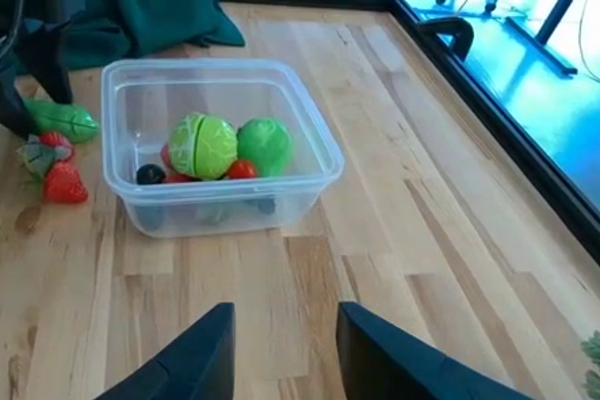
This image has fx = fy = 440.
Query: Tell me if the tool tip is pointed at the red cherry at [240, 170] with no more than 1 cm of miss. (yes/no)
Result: no
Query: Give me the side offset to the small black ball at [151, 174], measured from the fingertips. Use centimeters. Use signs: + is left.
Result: 9.1
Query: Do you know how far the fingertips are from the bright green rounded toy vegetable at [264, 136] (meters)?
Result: 0.272
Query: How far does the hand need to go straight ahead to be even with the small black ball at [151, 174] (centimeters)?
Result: 25.2
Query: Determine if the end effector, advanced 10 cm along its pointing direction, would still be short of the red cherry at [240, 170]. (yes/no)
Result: yes
